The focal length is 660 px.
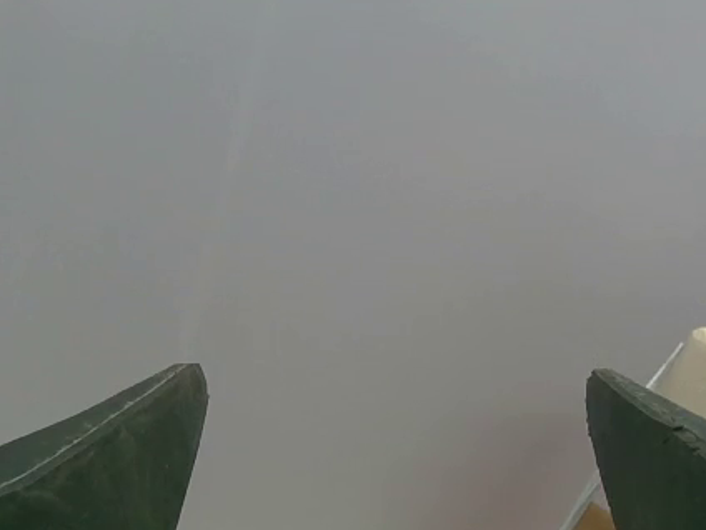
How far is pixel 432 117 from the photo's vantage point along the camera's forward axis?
0.627 metres

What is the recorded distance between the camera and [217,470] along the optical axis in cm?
72.5

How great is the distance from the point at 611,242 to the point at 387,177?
0.953 feet

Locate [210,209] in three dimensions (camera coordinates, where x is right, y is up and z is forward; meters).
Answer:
(-0.128, 0.050, 0.607)

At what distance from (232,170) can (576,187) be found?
364 mm

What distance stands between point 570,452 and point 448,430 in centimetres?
19.9

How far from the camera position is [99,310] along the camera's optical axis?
2.031ft

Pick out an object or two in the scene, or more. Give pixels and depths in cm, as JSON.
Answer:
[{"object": "back wall", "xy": [380, 145], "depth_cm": 62.5}]

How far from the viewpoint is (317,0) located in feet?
1.834

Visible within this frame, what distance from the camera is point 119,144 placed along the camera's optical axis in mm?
566

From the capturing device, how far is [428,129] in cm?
63.1

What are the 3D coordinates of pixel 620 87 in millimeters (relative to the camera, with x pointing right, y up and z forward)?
(277, 184, 667)

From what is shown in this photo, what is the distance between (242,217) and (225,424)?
23.3 cm

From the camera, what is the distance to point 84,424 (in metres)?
0.106

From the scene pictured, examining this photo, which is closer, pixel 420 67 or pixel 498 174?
pixel 420 67

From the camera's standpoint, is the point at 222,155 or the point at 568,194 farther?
the point at 568,194

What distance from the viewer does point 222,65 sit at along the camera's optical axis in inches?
22.08
